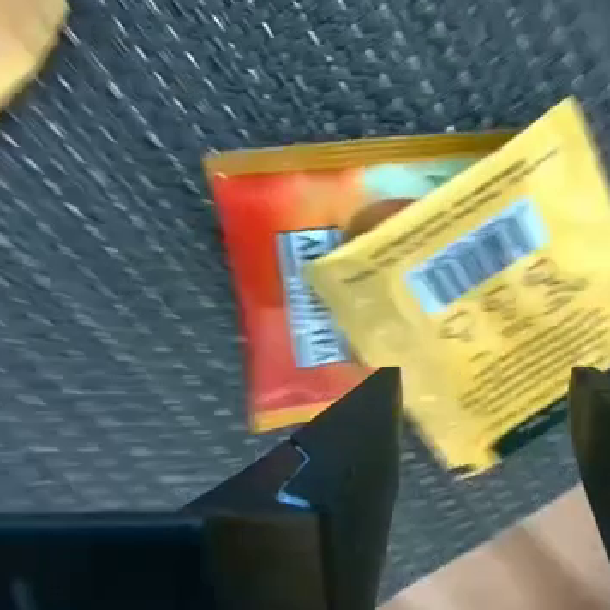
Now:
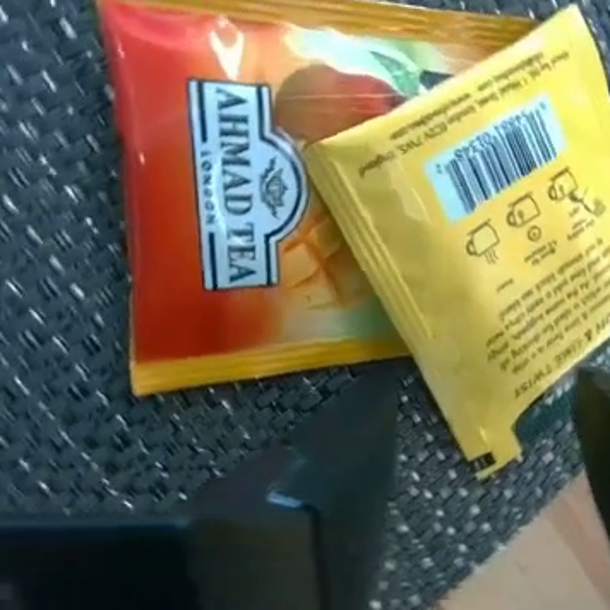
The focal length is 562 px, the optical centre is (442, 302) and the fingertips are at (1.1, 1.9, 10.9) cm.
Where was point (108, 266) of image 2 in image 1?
[239, 347]
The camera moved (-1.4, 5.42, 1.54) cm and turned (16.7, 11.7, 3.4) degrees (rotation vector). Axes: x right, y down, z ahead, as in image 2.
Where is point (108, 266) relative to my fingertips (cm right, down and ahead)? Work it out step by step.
Match in image 1: (239, 347)
Lens distortion: small
Corrected for the turn = (239, 347) rotated by (-16.7, -11.7, -3.4) degrees = (82, 555)
Shift in y = 555 - 266 = 289 px
Pixels from centre = 555 - 302 = 253 px
Depth = (focal length · move down - pixels from centre · move ahead) / shift = (562 · 5.42 - 253 · 1.54) / 289 = (3046.04 - 389.62) / 289 = 2656.42 / 289 = 9.2 cm
Right of the camera = (x - centre x) · depth / focal length = (108 - 442) · 9.2 / 562 = -5.5 cm
Down from the camera = (y - centre y) · depth / focal length = (266 - 302) · 9.2 / 562 = -0.6 cm
Offset = (right, down, depth) - fingertips = (-5.5, -0.6, 9.2) - (1.1, 1.9, 10.9) = (-6.6, -2.5, -1.7) cm
Between the fingers? no
